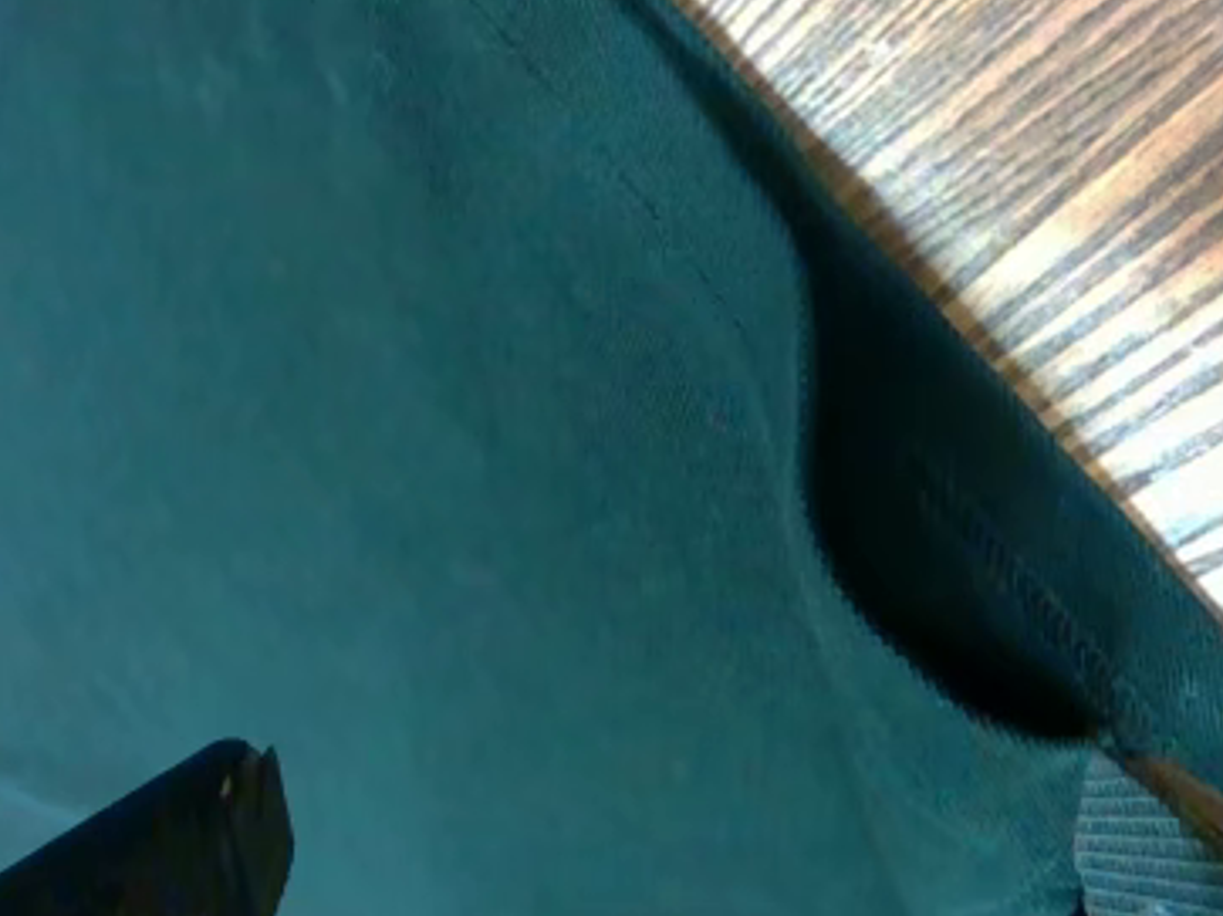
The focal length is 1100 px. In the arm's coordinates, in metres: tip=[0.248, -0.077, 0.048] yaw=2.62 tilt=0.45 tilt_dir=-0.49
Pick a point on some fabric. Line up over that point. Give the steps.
Fabric: at (282, 366)
Going straight down, the gripper lands at: (887, 484)
Gap right in the picture ≈ -0.108 m
Gap up in the picture ≈ -0.004 m
Picture right, in the arm's axes = (cos(yaw), sin(yaw)) = (cos(2.62), sin(2.62)) = (-0.867, 0.498)
Picture up, in the arm's axes = (-sin(yaw), cos(yaw)) = (-0.498, -0.867)
Move = gap right × picture right + gap up × picture up = -0.108 × (-0.867, 0.498) + (-0.004) × (-0.498, -0.867) = (0.096, -0.050) m
Goal = tip + move = (0.248, -0.077) + (0.096, -0.050) = (0.344, -0.127) m
Distance to move = √(0.096² + (-0.050)²) = 0.108 m
Already lined up (within 0.02 m)? 0.108 ≥ 0.02, so no
